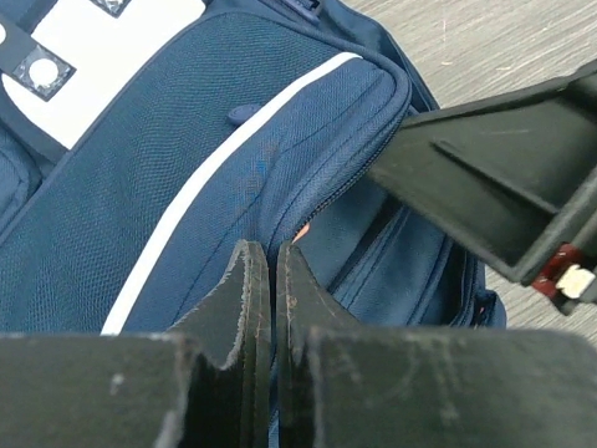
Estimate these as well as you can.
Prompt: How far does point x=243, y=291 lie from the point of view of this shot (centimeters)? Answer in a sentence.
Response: The z-distance from the camera to point x=243, y=291 is 10.3 cm.

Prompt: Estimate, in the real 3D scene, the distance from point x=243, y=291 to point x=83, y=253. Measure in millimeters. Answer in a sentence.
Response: The distance of point x=243, y=291 from point x=83, y=253 is about 158 mm.

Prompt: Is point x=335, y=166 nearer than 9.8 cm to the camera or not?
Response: no

